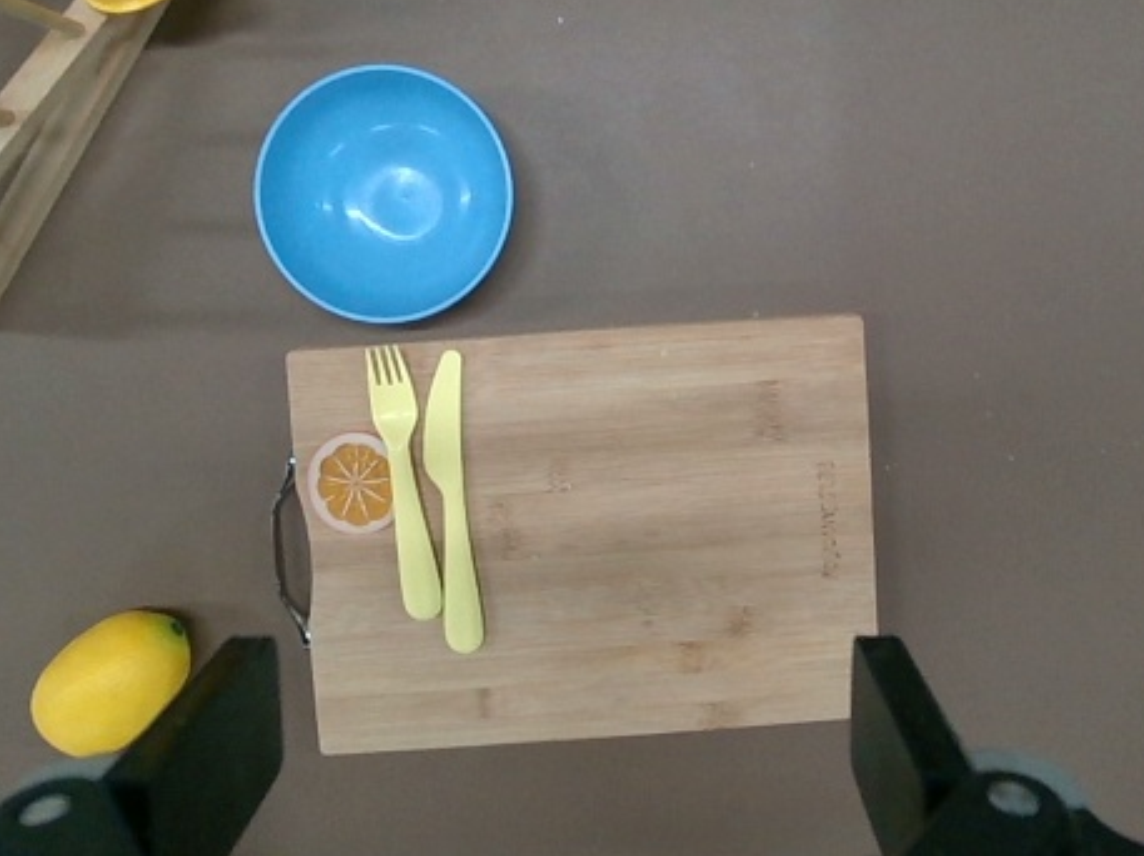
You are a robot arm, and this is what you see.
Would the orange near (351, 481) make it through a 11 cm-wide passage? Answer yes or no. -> yes
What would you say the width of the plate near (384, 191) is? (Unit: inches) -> about 5.4 in
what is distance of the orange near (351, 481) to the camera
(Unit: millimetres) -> about 553 mm
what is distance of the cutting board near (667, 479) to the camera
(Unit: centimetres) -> about 55.8 cm
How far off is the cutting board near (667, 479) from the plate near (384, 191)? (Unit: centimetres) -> about 23.0 cm
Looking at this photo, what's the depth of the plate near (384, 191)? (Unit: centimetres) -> about 55.0 cm
